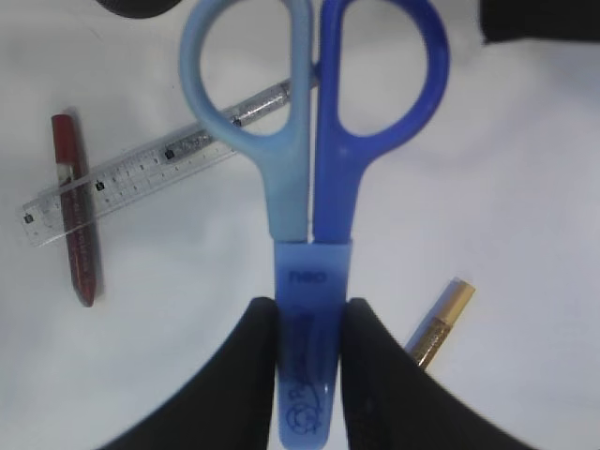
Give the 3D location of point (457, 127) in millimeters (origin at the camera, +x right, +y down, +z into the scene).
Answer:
(113, -60, 334)

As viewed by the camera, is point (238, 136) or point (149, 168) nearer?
point (238, 136)

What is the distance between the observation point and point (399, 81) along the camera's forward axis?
33.5cm

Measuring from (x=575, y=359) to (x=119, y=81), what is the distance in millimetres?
377

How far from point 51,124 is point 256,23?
6.29 inches

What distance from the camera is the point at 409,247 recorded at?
328mm

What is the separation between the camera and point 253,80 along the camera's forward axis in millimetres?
330

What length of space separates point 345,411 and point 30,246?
11.26 inches

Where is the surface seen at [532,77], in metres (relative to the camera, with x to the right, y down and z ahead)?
(0.169, -0.097, 0.339)

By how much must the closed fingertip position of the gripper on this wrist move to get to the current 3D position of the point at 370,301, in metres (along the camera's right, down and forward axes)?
(0.047, 0.033, 0.204)

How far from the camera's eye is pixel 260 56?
331mm

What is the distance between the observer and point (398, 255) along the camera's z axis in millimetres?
327

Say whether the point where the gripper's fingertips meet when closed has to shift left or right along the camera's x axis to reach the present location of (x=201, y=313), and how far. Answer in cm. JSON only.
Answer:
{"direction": "left", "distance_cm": 7.1}

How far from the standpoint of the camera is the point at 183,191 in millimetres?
323

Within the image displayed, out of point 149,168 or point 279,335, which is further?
point 149,168

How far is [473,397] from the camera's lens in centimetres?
32.4

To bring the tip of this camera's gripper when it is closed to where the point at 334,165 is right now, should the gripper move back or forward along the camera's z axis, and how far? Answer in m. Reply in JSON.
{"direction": "back", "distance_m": 0.023}

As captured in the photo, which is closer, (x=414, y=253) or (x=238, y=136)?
(x=238, y=136)

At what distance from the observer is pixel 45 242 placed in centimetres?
31.7

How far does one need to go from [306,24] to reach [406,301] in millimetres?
268

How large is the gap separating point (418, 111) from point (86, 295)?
28.2cm

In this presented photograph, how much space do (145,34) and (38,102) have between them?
0.288 ft

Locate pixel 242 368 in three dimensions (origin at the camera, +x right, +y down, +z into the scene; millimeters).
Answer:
(-11, 29, 84)

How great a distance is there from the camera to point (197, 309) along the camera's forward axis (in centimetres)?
31.9

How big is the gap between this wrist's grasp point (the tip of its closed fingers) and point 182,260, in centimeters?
21.7
